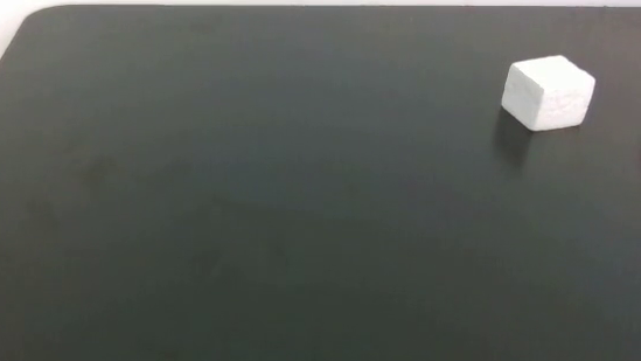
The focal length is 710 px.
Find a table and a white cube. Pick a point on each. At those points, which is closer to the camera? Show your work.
Table: pixel (185, 287), depth ≈ 29.4 cm
White cube: pixel (550, 91), depth ≈ 39.6 cm
Compare the depths: 29.4 < 39.6
Closer: table
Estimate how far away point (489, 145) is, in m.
0.395
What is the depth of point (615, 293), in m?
0.297
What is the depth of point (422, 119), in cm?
41.8
